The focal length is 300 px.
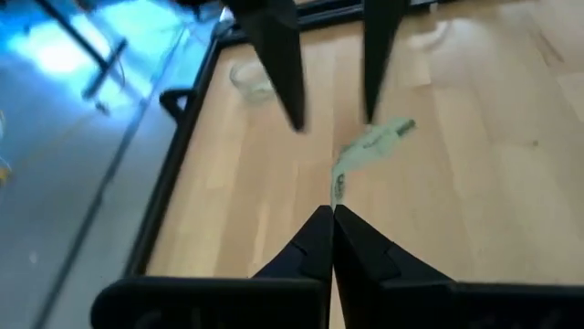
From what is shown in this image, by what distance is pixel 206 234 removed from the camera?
392 millimetres

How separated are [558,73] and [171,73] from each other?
2.384m

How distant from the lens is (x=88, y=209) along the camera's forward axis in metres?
1.725

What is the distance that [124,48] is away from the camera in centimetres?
274.1

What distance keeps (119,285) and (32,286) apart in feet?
6.908

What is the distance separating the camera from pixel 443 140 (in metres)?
0.368

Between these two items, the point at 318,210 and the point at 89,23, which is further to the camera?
the point at 89,23

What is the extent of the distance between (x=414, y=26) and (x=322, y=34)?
0.162 meters

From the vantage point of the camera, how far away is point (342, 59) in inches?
19.72

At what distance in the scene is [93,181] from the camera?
6.077 ft

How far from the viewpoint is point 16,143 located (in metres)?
2.346

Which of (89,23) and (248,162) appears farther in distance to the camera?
(89,23)

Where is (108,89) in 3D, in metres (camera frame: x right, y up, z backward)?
(-1.543, 0.647, -2.422)

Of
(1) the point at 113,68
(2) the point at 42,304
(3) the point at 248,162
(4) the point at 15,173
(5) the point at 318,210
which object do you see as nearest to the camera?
(5) the point at 318,210

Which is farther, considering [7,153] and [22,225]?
[7,153]

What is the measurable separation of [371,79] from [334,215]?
0.066 metres

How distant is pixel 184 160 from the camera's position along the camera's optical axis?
18.76 inches

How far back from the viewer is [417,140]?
0.378 m

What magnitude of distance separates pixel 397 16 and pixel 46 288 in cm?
202.2

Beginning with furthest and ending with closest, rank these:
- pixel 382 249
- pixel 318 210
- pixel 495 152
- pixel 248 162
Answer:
pixel 248 162 → pixel 495 152 → pixel 318 210 → pixel 382 249

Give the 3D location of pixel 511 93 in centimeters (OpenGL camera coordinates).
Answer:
(27.9, 9.5, -37.6)

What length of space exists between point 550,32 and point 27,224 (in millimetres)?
2497

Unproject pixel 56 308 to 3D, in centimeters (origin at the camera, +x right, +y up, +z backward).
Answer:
(-115.7, -68.3, -141.8)
